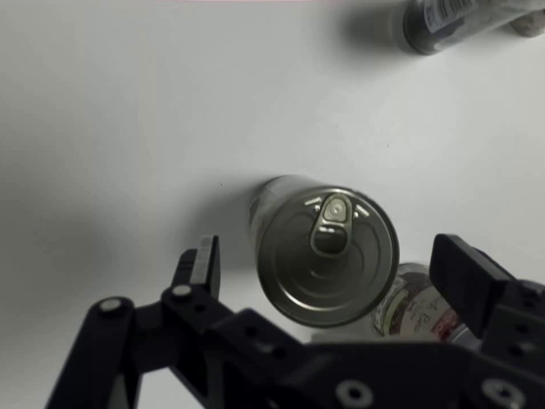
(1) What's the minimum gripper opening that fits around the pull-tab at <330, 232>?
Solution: 0.5 inches
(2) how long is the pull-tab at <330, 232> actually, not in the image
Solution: 0.9 inches
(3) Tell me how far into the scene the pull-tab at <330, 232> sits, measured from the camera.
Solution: 5.9 inches
